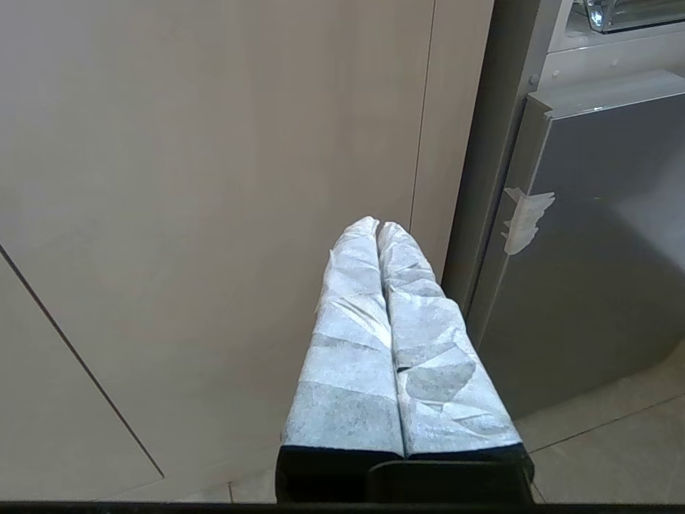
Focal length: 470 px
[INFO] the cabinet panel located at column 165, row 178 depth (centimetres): 51.6
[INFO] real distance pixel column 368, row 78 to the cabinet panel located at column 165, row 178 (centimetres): 25.0
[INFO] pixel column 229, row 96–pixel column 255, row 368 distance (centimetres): 48.3
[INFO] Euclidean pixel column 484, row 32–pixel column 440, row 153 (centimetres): 14.8
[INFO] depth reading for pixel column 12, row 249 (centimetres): 51.5
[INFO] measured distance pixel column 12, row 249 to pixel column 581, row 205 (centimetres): 69.7
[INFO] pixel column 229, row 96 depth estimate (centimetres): 47.7
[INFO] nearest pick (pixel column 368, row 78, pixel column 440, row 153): pixel column 368, row 78
